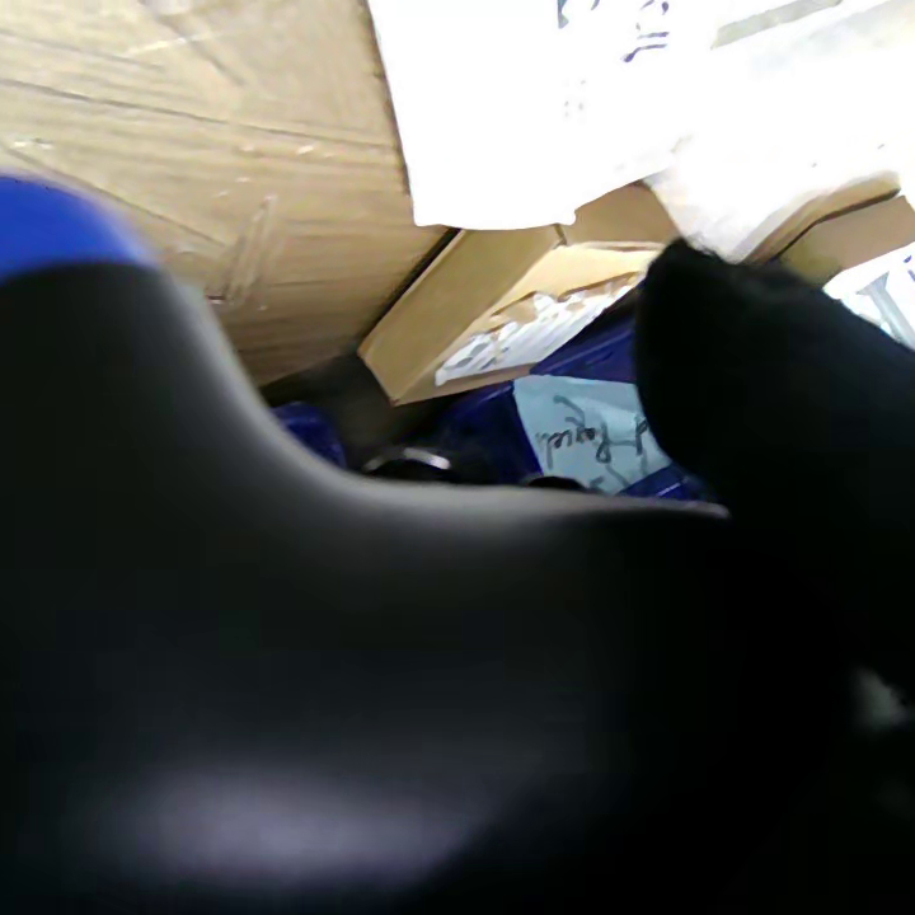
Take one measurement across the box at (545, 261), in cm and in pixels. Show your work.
Physical size ≈ 14.2 cm
Endpoints: (383, 388), (642, 186)
Size in pixels = √((642 - 383)² + (388 - 186)²) = 328 px
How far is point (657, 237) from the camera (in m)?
0.295
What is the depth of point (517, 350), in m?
0.323
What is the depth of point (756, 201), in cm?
40.2
